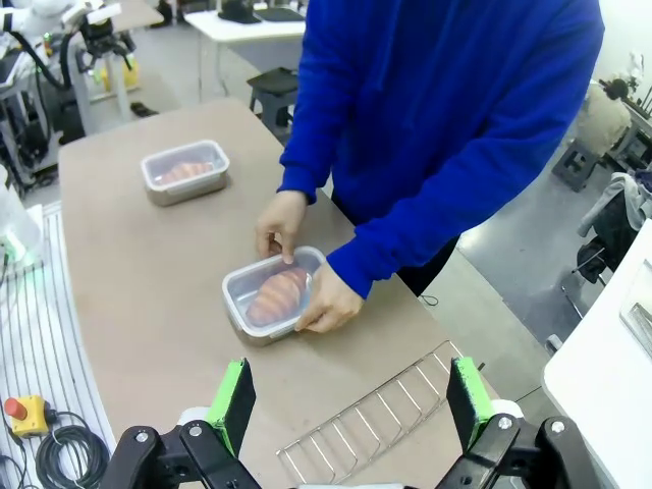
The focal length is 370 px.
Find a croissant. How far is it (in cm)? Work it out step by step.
Pixel: (277, 300)
Endpoints: (264, 282), (292, 311)
Span in pixels = sqrt((292 - 264)^2 + (311 - 282)^2) = 40 px
True span: about 6.8 cm
Distance from the camera = focal length * true span / span in pixels = 370 * 6.8 / 40 = 62.9 cm
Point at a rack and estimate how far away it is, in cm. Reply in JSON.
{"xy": [361, 433], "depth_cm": 52.5}
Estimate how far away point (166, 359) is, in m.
0.555
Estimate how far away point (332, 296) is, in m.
0.561
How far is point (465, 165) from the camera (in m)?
0.492
